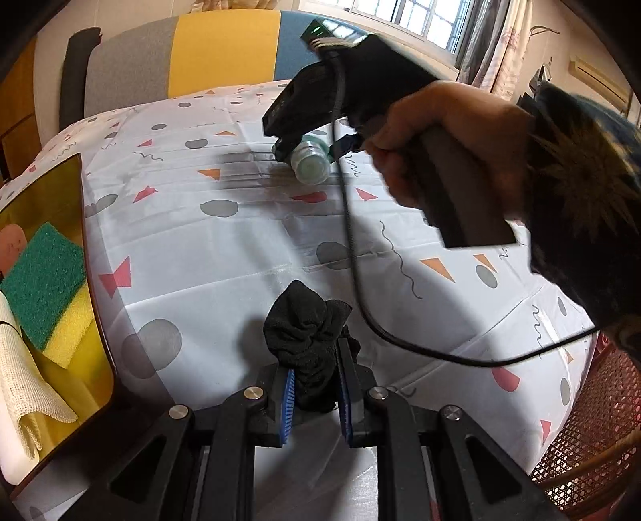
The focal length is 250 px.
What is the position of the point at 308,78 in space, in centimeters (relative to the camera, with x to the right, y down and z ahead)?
(-0.4, -12.5, 11.5)

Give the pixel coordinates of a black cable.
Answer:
(352, 260)

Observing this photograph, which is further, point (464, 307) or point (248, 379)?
point (464, 307)

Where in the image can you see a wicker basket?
(593, 441)

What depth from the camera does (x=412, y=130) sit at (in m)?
0.104

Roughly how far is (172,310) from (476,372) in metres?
0.201

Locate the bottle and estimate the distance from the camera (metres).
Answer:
(310, 166), 0.213 metres

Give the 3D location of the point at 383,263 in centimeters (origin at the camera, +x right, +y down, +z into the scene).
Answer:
(5.3, -1.3, 18.8)

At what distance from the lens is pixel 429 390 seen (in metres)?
0.125

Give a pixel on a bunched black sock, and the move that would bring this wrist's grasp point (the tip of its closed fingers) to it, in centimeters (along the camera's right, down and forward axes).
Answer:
(309, 333), offset (-0.2, -1.3, -3.3)

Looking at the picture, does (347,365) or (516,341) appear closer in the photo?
(347,365)

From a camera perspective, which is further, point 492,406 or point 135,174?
point 135,174

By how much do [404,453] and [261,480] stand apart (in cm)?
7.5

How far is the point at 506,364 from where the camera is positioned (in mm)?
145

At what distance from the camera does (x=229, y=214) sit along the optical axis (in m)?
0.185

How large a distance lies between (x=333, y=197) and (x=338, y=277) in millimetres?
104

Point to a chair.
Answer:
(220, 52)

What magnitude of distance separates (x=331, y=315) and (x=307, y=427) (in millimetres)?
56

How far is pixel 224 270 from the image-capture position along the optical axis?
0.150 metres

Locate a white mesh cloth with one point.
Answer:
(20, 380)

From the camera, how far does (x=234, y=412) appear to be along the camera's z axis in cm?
6.2

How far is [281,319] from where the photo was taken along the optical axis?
0.318ft

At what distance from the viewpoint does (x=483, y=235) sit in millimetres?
91
